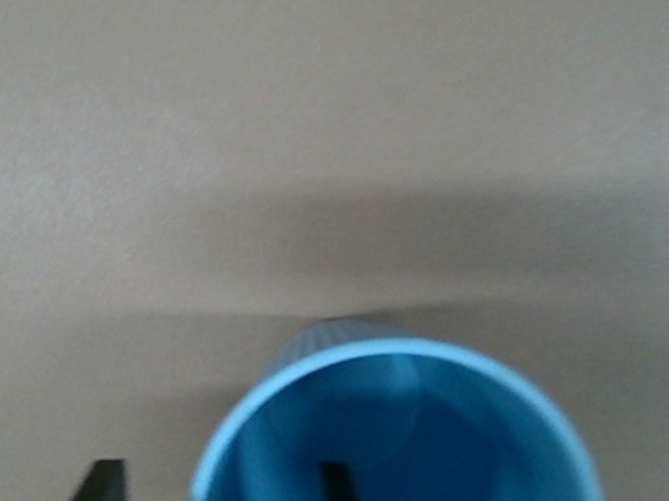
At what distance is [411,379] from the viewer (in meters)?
0.231

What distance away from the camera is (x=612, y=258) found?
23.8 cm

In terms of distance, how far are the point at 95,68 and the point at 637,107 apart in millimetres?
177

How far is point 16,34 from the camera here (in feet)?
0.705

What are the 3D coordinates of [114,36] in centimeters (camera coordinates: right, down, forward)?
(-7.1, -6.9, 21.8)

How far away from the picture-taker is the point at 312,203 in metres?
0.228

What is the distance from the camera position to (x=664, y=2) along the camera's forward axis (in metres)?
0.234

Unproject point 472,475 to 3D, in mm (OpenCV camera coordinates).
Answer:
(38, 63, 197)

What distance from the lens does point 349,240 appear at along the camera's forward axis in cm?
23.0

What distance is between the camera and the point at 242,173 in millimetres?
225

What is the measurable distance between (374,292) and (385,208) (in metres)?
0.028

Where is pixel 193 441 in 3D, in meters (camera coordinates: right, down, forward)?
(-0.048, 0.065, 0.230)

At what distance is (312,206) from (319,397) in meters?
0.063

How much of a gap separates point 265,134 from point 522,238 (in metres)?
0.091

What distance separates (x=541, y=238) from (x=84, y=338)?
156mm

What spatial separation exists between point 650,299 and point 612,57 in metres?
0.081

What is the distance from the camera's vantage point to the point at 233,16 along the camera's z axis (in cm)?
22.1

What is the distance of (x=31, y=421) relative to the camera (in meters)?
0.224
